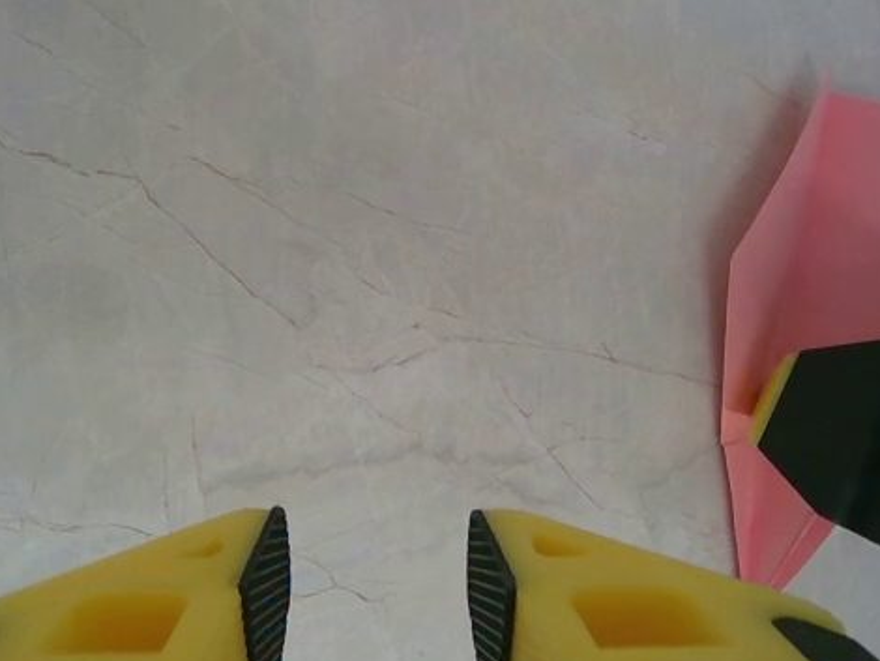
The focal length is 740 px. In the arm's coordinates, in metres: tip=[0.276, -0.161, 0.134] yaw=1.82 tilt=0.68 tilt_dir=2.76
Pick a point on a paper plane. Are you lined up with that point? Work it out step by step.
Paper plane: at (858, 231)
Where the gripper would land if lowered straight down: (189, 431)
Gap right in the image ≈ 0.256 m
Gap up in the image ≈ 0.063 m
Image right, in the arm's axes = (cos(yaw), sin(yaw)) = (cos(1.82), sin(1.82)) = (-0.247, 0.969)
Image up, in the arm's axes = (-sin(yaw), cos(yaw)) = (-0.969, -0.247)
Move = gap right × image right + gap up × image up = 0.256 × (-0.247, 0.969) + 0.063 × (-0.969, -0.247) = (-0.124, 0.233) m
Target = tip + move = (0.276, -0.161) + (-0.124, 0.233) = (0.152, 0.072) m
Length of the move = √((-0.124)² + 0.233²) = 0.264 m
Lined up (within 0.02 m)? 0.264 ≥ 0.02, so no
